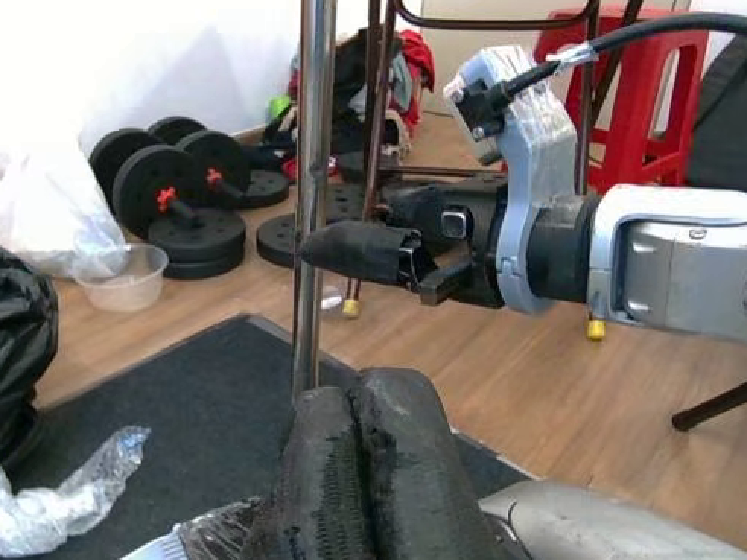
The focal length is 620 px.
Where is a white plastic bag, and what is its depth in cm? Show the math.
Position in the image: (47, 213)
Edge pixels: (4, 174), (122, 246)
Size in the image = √((122 − 4)² + (246 − 174)²) = 138 px
Physical size ≈ 24.6 cm
Depth = focal length × physical size ÷ size in the image = 620 × 24.6 ÷ 138 = 110.5 cm
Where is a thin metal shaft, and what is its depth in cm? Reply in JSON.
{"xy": [308, 180], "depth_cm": 36.0}
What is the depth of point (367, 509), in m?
0.07
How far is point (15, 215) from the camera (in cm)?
111.0
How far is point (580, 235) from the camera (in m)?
0.27
